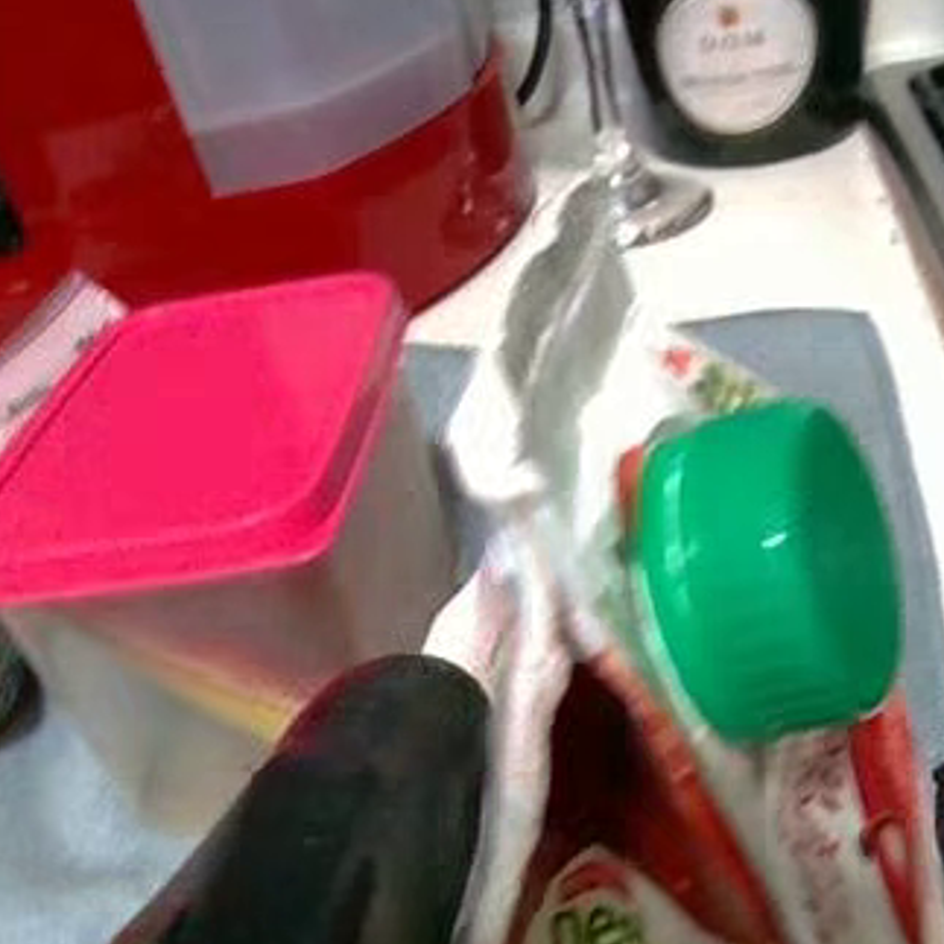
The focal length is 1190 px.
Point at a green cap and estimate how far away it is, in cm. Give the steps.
Pixel: (764, 545)
Opposite edges: (731, 415), (809, 727)
Apparent span = √((809 - 731)² + (727 - 415)²) = 322 px
True span ≈ 2.9 cm
Depth = focal length × true span / apparent span = 1190 × 2.9 / 322 = 10.7 cm
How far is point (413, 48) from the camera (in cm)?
35.9
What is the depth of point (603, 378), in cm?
12.1
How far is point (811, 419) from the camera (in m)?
0.106
